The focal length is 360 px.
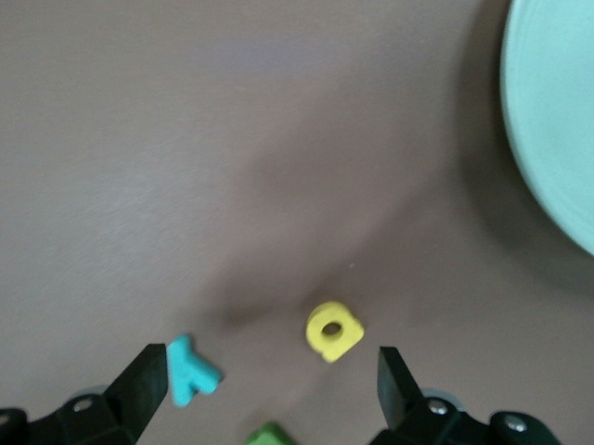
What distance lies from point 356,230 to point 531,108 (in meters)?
0.098

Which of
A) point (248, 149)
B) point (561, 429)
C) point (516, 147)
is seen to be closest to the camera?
point (516, 147)

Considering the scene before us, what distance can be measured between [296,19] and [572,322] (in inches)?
8.14

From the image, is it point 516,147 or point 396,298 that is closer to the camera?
point 516,147

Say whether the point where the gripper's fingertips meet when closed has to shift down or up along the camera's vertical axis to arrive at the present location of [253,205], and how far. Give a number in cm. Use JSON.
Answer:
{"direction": "up", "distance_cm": 6.9}

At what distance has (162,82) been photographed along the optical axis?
167mm

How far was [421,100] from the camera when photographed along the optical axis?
170 mm

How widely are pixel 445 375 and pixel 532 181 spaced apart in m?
0.109

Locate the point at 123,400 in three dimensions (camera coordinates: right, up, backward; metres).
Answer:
(-0.056, -0.056, -0.113)

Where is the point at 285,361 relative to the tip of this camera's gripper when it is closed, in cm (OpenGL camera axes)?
(0.4, -1.2, -2.4)

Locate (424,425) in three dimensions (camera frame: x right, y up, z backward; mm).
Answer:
(34, -55, -97)

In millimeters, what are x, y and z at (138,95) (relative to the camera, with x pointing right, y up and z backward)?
(-76, 61, -168)

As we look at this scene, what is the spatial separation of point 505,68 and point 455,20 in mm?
38

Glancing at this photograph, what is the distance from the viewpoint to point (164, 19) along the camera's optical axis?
16.3cm

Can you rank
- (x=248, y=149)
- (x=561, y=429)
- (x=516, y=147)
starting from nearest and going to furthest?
1. (x=516, y=147)
2. (x=248, y=149)
3. (x=561, y=429)

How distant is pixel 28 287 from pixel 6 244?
2.4 centimetres

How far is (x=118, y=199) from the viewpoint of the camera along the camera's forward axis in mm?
175

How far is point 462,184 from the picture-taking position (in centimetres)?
17.6

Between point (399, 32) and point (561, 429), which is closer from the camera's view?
point (399, 32)

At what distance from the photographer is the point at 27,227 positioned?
0.176 m

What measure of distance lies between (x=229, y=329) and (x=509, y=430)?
0.129 meters

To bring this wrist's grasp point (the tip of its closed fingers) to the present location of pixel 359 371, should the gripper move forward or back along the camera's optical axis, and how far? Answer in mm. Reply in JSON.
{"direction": "forward", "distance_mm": 26}

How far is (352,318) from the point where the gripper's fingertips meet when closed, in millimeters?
43

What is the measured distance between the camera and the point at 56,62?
0.165 metres

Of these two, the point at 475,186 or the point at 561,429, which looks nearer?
the point at 475,186

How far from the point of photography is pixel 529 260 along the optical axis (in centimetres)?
18.2

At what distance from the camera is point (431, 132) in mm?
172
